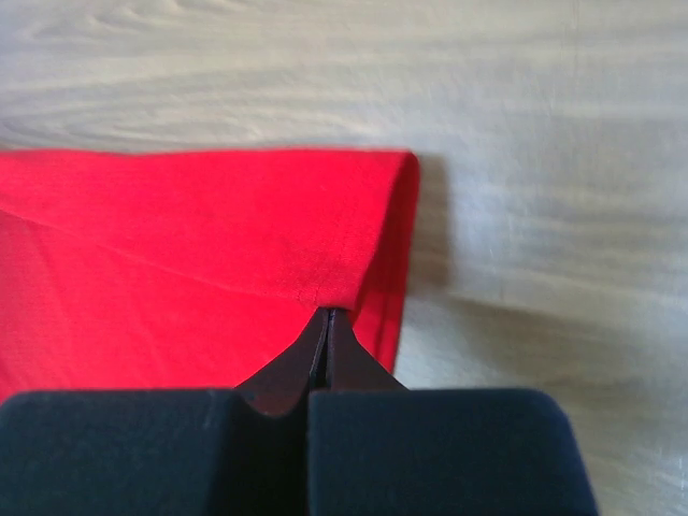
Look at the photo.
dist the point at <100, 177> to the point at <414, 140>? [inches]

8.9 in.

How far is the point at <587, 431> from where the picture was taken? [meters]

0.146 m.

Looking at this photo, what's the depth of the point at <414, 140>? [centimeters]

17.2 cm.

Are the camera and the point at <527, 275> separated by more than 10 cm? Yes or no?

Yes.

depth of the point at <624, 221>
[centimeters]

13.6 cm.

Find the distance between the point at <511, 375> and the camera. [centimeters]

15.9 cm.

